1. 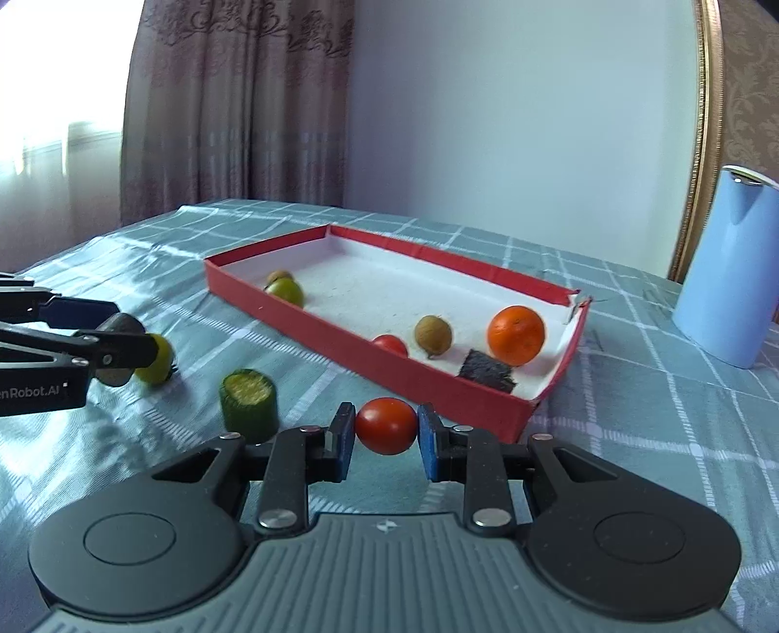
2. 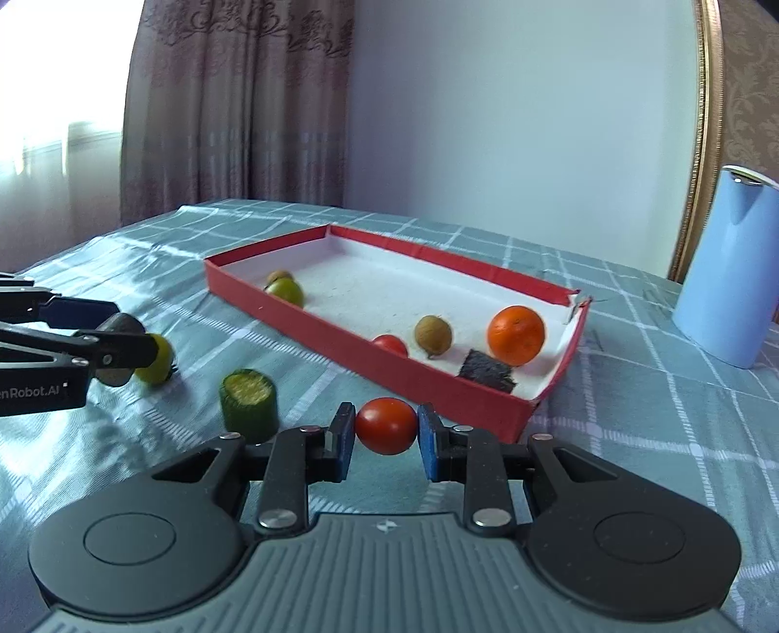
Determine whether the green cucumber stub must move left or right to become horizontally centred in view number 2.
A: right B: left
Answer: A
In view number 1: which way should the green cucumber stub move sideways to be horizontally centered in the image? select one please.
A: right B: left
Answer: A
